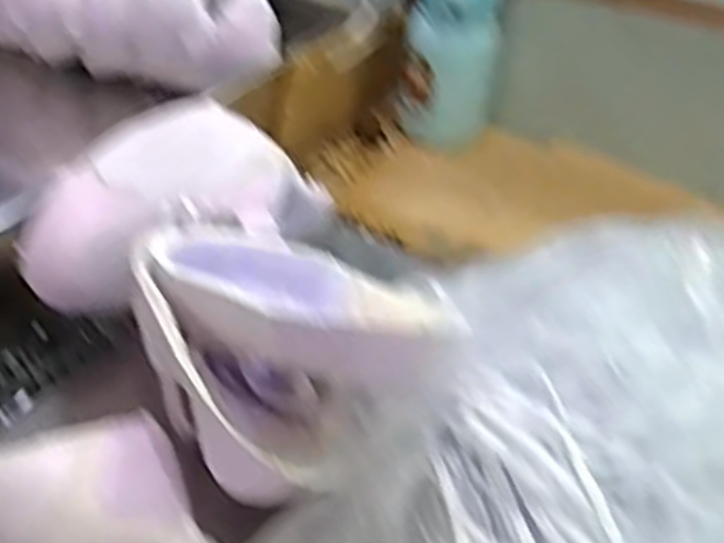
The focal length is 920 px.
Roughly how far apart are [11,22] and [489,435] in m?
0.753

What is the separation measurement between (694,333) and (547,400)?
0.262 ft

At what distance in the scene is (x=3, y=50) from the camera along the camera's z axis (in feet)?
3.260

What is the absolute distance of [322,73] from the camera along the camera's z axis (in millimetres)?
852

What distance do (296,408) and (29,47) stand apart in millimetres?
639

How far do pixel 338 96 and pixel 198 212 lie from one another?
31.8 centimetres

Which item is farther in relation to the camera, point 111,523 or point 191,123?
point 191,123

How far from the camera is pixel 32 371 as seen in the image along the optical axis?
0.630 meters

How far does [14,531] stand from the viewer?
43.6 centimetres

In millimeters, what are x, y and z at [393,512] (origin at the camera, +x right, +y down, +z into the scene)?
(14, 113, 445)

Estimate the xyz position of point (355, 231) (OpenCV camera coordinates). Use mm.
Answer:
(-6, -34, 773)

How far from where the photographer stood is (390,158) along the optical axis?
2.888 ft

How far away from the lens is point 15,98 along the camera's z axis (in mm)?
1023

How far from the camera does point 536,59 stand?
3.225 ft

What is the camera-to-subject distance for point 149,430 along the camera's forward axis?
484 mm

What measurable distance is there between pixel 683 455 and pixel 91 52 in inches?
27.98

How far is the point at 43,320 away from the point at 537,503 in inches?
13.94

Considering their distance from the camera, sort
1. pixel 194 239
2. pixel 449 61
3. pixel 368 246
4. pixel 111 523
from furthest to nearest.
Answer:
pixel 449 61
pixel 368 246
pixel 194 239
pixel 111 523

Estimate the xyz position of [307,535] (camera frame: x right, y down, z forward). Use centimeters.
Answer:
(-2.7, 12.5, 44.4)

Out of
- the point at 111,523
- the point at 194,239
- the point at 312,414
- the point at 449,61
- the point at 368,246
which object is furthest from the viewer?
the point at 449,61

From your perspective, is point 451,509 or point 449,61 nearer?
point 451,509

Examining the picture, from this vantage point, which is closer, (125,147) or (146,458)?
(146,458)

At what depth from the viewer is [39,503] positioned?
1.407 feet
